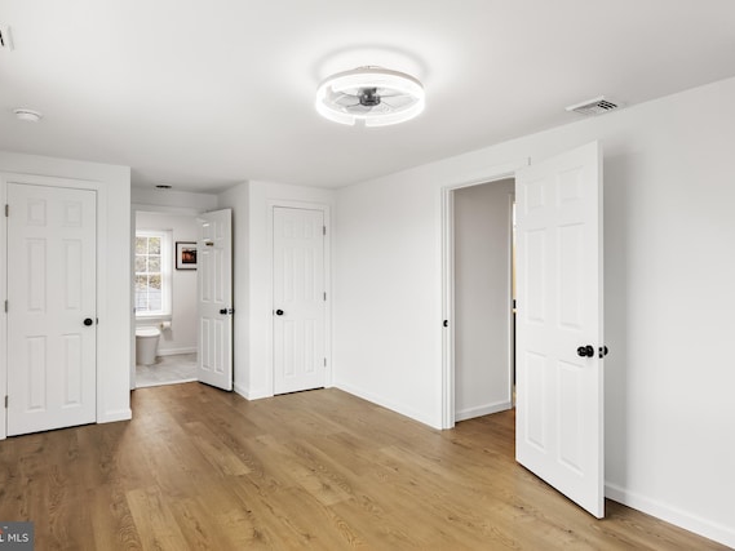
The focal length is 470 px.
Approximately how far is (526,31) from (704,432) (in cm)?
220

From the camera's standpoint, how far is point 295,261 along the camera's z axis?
536 centimetres

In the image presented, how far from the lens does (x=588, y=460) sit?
8.86ft

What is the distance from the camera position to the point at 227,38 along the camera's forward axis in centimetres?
197

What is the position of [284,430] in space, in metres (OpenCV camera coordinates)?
(-0.72, 1.34, 4.09)

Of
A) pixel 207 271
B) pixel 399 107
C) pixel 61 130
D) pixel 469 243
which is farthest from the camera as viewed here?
pixel 207 271

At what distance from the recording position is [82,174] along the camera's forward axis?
4155 mm

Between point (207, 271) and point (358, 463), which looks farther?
point (207, 271)

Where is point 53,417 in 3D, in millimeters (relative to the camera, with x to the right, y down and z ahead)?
(-2717, 1229, 4049)

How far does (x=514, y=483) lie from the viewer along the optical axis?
309 centimetres

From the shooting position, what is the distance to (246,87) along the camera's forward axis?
97.8 inches

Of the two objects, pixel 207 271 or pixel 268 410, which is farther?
pixel 207 271

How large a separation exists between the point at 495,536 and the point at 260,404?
2.97 m

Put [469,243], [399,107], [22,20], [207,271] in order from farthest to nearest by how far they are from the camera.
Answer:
[207,271] > [469,243] > [399,107] > [22,20]

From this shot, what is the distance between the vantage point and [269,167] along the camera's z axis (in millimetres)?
4396

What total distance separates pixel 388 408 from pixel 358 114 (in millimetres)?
3099

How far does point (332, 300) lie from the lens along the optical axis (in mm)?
5641

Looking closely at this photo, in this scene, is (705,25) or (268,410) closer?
(705,25)

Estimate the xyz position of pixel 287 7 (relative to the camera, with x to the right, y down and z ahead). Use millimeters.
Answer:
(-295, -987, 1738)

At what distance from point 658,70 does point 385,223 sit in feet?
9.26

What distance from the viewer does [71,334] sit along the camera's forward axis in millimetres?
4130

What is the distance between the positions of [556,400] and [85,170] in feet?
13.9

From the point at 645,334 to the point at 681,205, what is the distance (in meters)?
0.74
